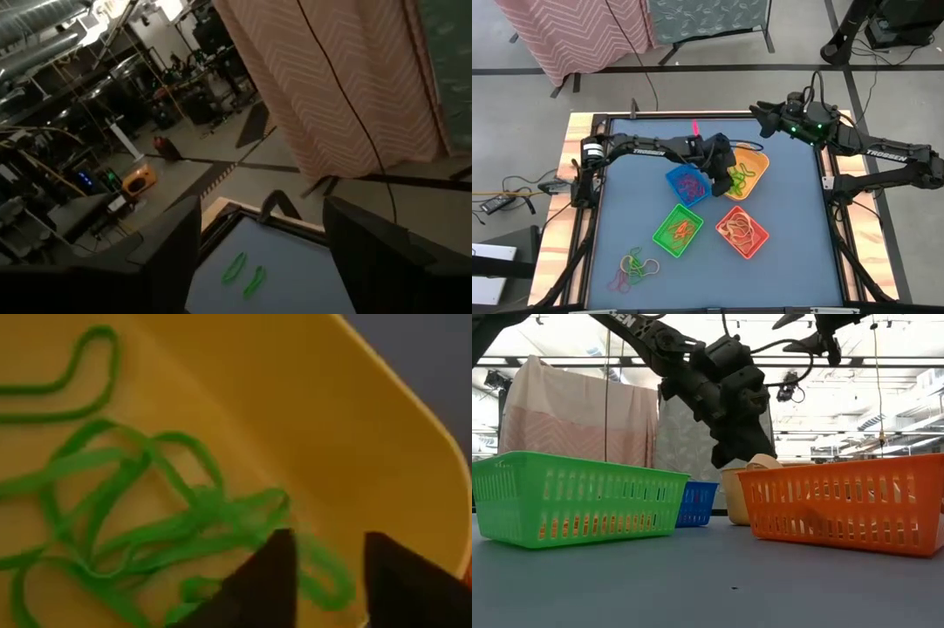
Along the approach direction, how far must the gripper still advance to reach the yellow basket at 303,387?
72 mm.
Report the horizontal and vertical correction that brings the gripper in line with the yellow basket at 303,387.
6 mm to the left, then 29 mm up.
